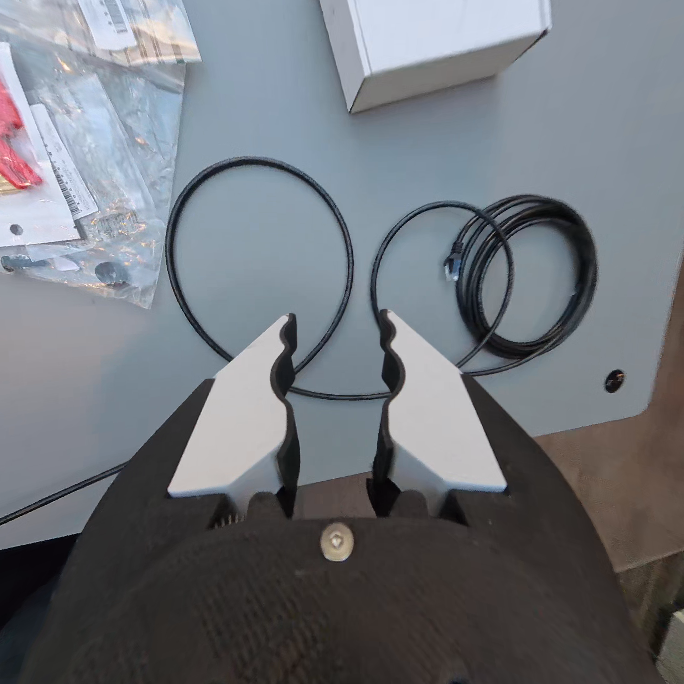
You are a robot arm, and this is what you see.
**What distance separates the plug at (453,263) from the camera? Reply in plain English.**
I'd estimate 11.6 inches.

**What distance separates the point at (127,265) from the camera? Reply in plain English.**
I'd estimate 9.3 inches.

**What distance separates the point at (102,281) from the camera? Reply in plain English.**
I'd estimate 9.4 inches.

